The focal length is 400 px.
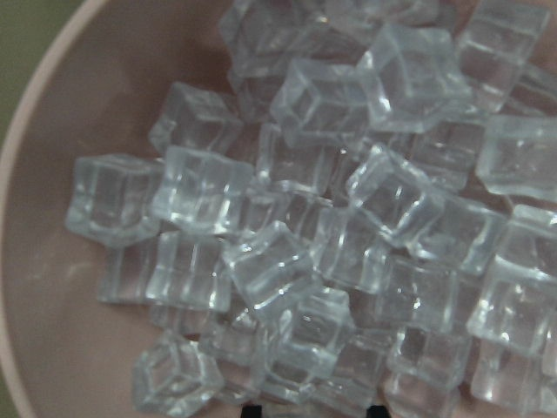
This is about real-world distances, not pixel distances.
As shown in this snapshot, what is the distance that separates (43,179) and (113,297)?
0.046 m

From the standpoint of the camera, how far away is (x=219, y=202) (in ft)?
0.439

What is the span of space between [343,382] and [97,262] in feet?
0.305

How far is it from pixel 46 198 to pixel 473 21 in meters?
0.131

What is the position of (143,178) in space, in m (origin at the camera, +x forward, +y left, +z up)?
(0.130, 0.044, 0.010)

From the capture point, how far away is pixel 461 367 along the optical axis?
0.134m

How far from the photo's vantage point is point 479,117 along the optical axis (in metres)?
0.121

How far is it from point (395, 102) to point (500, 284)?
0.065 m

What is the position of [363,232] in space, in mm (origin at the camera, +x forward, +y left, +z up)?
(127, -26, -8)

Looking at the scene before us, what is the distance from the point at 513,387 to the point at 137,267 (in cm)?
13.1

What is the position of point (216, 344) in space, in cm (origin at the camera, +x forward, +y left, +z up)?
(13.9, 2.2, -4.7)

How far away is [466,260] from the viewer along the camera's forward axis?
0.126 metres

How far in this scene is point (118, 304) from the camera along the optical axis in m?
0.140

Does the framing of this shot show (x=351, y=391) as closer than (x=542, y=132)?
No

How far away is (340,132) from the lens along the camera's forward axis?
124 mm

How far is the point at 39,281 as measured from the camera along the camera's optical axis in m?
0.118

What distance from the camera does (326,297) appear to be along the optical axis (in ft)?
0.428

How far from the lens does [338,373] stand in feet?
0.452

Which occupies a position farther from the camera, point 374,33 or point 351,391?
point 351,391

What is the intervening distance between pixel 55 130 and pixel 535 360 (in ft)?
0.523
